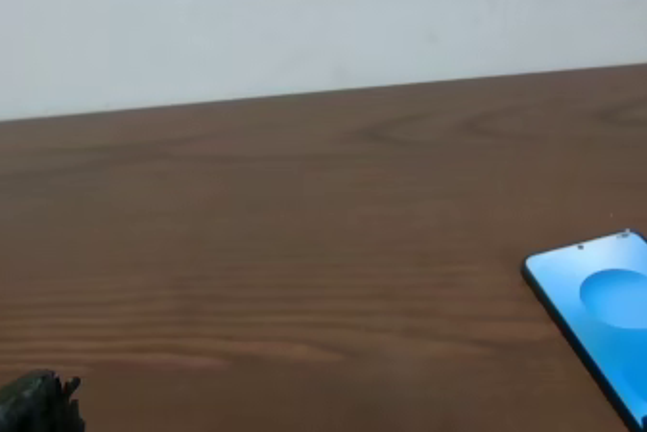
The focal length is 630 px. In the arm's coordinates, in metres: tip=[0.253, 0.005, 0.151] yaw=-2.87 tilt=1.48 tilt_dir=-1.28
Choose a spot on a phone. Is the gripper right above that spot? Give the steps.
Phone: pixel (644, 327)
Where the gripper would land: below the image
Offset right in the image: about 0.125 m
Offset up in the image: about 0.161 m
Image right, in the arm's axes = (cos(yaw), sin(yaw)) = (cos(-2.87), sin(-2.87)) = (-0.963, -0.268)
Image up, in the arm's axes = (-sin(yaw), cos(yaw)) = (0.268, -0.963)
Move = offset right * image right + offset up * image up = 0.125 * (-0.963, -0.268) + 0.161 * (0.268, -0.963) = (-0.077, -0.189) m
Target = tip + move = (0.253, 0.005) + (-0.077, -0.189) = (0.176, -0.184) m
Length of the move = sqrt((-0.077)^2 + (-0.189)^2) = 0.204 m
Lined up (within 0.02 m)? 0.204 >= 0.02, so no
